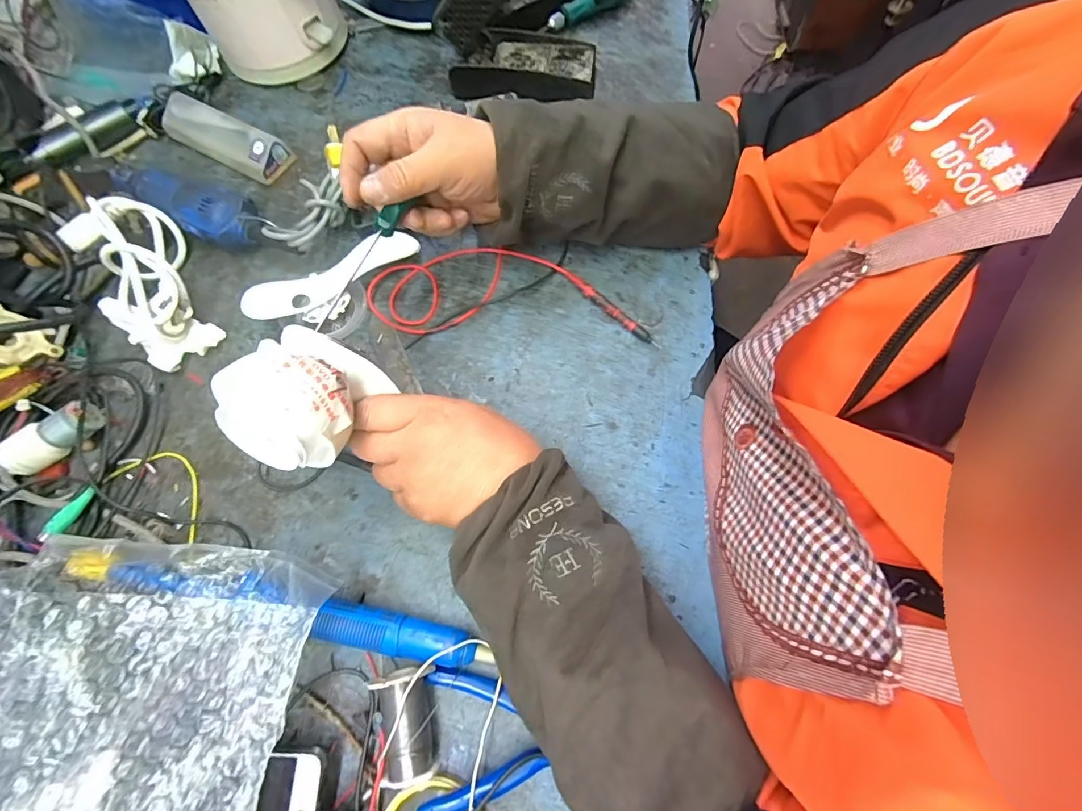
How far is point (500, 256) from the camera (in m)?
0.425
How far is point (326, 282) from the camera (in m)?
0.411
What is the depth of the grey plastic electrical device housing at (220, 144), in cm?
50.8
